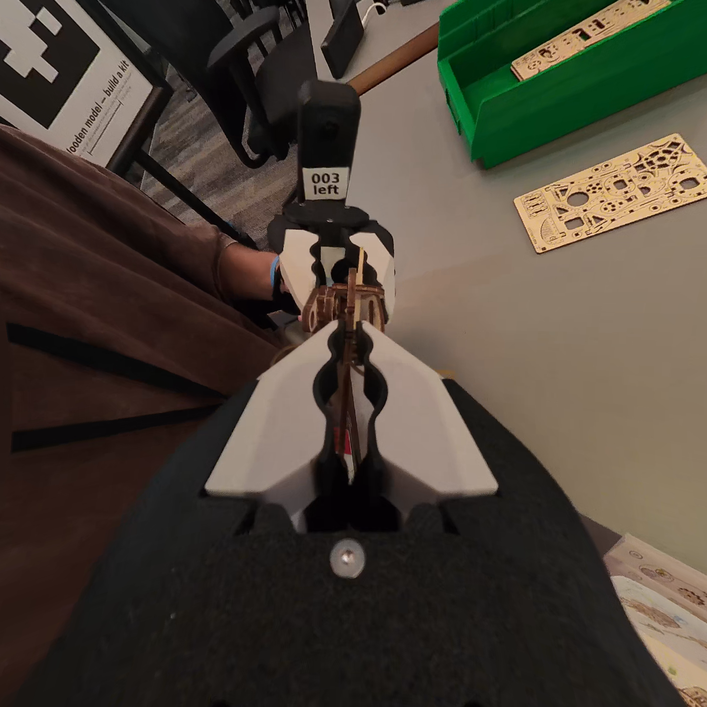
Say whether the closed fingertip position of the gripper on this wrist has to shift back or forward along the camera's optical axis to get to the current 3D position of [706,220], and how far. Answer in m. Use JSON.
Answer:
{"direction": "forward", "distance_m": 0.142}

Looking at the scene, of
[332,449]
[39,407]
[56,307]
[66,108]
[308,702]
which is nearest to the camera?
[308,702]

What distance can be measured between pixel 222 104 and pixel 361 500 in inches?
49.74

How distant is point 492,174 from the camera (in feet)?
1.356

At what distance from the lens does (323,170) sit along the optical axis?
24.7 cm

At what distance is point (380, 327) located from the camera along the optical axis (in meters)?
0.157

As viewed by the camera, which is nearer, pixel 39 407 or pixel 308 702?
pixel 308 702

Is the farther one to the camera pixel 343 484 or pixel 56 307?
pixel 343 484

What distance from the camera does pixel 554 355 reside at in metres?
0.313

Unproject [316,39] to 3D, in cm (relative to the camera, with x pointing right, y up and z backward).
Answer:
(-8.9, 75.5, -71.4)

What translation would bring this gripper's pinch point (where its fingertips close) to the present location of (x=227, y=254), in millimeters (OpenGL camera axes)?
(-178, 125, -268)

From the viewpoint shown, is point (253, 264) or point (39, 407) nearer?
point (39, 407)

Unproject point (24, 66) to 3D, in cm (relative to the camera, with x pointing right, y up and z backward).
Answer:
(-41.7, 36.3, -37.5)

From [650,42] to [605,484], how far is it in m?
0.434

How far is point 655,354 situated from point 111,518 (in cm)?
48.1

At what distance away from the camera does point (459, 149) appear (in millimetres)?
451

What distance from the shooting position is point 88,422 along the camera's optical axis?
22.8 cm

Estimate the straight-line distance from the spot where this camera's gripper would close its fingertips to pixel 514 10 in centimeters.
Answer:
57.2

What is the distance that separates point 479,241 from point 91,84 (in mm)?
599

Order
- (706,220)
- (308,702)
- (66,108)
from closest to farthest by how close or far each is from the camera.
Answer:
(308,702)
(706,220)
(66,108)

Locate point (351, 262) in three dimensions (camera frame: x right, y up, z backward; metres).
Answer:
(-0.002, 0.070, -0.228)

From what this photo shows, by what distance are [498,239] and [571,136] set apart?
6.45 inches

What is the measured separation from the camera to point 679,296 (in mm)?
285

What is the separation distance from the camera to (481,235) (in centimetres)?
39.2

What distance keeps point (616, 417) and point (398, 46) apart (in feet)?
2.362

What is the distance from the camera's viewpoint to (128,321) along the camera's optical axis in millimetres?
272

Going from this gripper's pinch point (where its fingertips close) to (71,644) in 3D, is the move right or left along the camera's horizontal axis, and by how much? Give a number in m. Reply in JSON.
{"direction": "left", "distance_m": 0.041}
